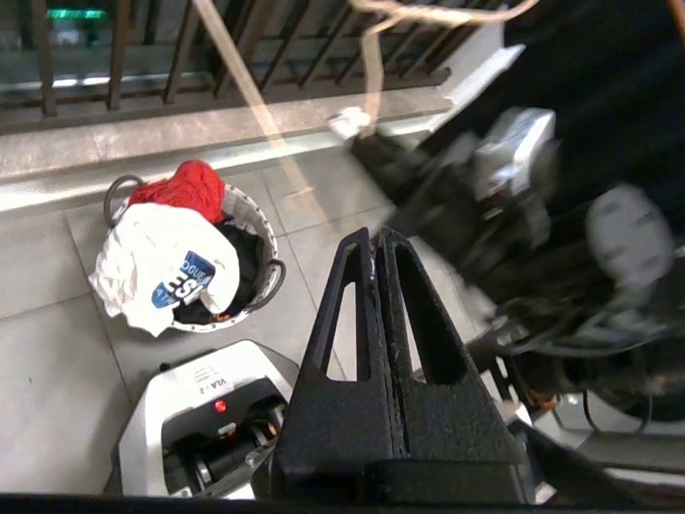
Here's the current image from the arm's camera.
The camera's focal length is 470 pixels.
Find the distance between the garment seen at (163, 275) and the camera.
[1] 1552 millimetres
[2] 914 millimetres
[2] 914 millimetres
Which is farther from the spot the photo was taken from, point (636, 41) or the laundry basket seen at (263, 236)?
[1] the laundry basket seen at (263, 236)
[2] point (636, 41)
[1] the laundry basket seen at (263, 236)
Which object lies further away from the lens, point (52, 250) or the stone kerb seen at (54, 150)?
[1] the stone kerb seen at (54, 150)
[2] point (52, 250)
[2] point (52, 250)
I'd like the distance from the camera to the red cloth seen at (185, 188).
[1] 1506 millimetres
[2] 2173 millimetres
[3] 1044 millimetres
[3] 1044 millimetres
